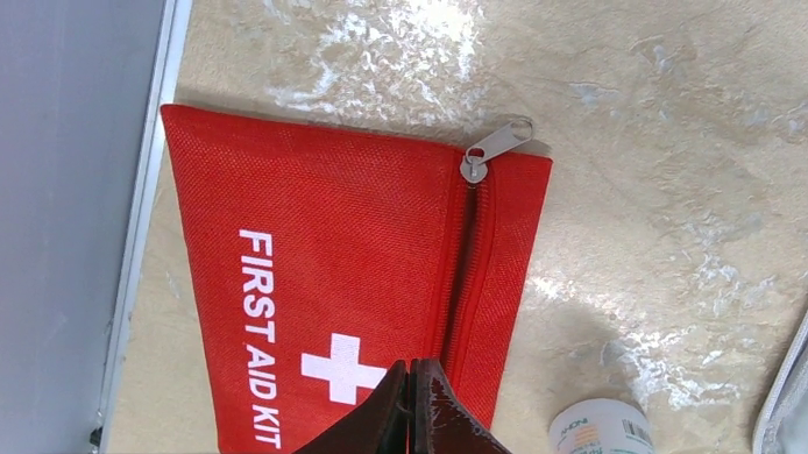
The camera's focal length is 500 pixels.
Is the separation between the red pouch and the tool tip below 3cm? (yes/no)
no
